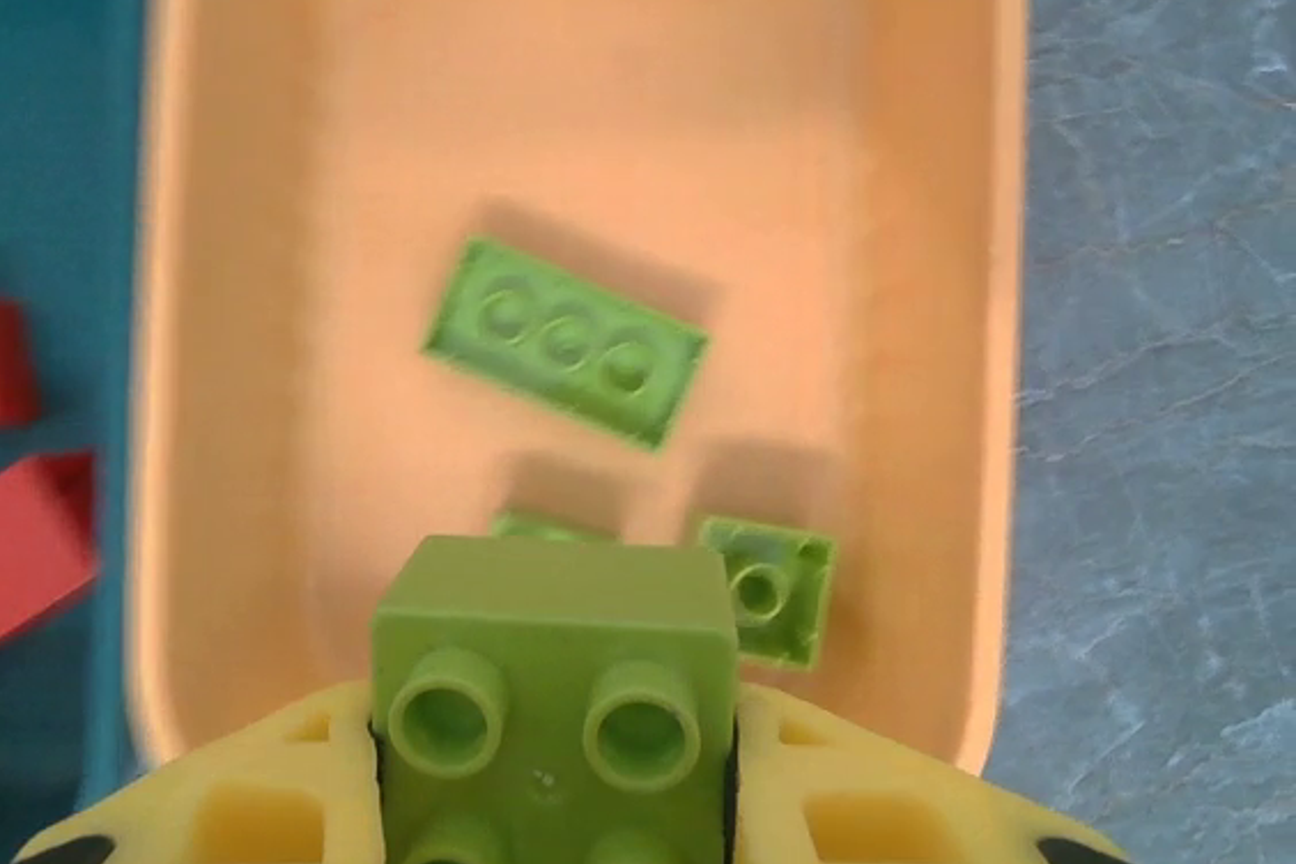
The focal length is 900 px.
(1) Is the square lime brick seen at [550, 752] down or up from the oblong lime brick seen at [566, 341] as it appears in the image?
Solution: Down
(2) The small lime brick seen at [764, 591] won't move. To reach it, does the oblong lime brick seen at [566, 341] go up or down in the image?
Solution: Down
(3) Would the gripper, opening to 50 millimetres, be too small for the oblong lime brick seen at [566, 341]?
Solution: No
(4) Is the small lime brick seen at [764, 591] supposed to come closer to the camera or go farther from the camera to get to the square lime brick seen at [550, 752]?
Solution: Closer
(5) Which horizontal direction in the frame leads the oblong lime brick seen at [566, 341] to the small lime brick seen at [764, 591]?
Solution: Right
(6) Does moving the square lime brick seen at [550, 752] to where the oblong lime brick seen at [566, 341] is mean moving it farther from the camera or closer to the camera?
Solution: Farther
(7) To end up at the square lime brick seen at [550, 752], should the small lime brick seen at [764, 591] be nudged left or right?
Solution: Left
